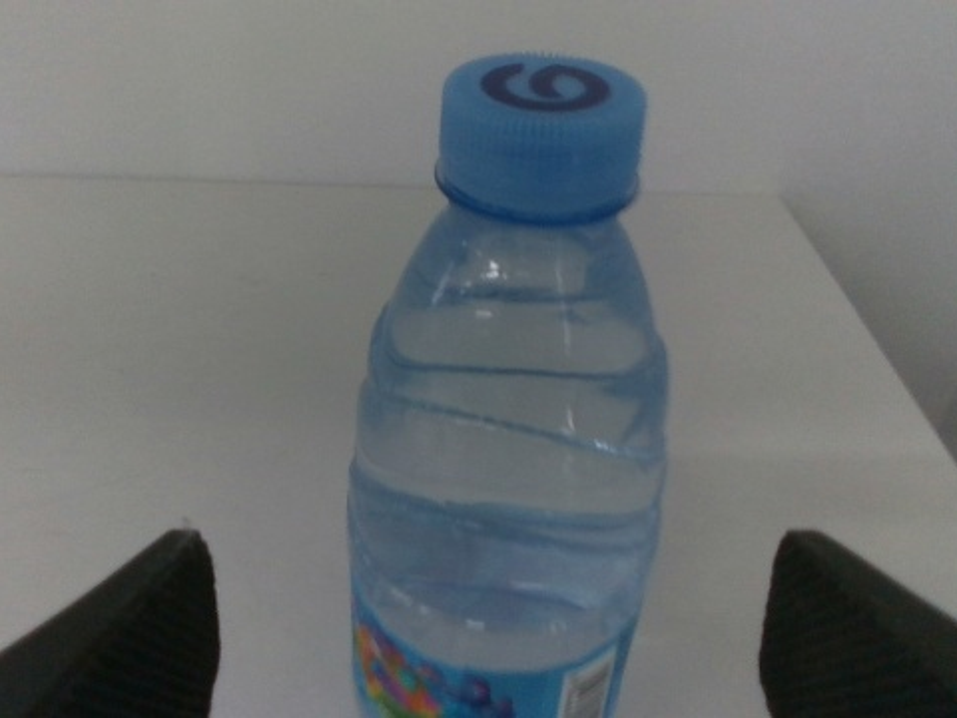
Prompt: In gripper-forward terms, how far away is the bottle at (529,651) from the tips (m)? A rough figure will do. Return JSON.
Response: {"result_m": 0.04}

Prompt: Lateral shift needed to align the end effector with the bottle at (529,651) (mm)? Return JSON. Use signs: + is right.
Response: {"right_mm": 11}

